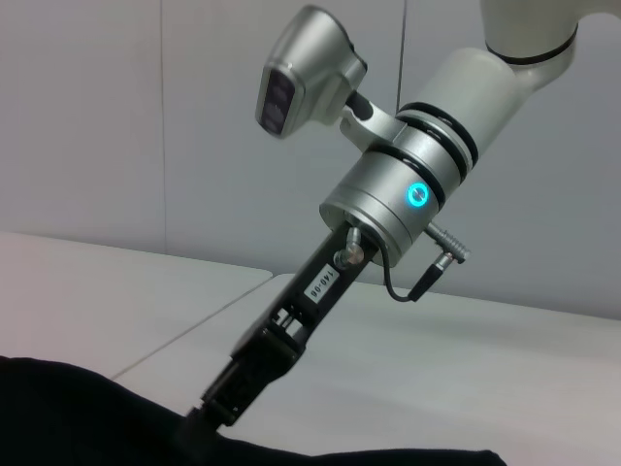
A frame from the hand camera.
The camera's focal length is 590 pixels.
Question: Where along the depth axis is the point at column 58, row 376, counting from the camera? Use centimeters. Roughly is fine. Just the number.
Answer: 52

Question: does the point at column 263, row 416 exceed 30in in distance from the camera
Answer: no

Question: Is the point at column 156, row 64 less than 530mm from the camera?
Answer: no

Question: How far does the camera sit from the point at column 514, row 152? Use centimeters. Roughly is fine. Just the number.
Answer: 78

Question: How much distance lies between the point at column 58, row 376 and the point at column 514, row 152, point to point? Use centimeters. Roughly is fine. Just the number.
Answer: 60

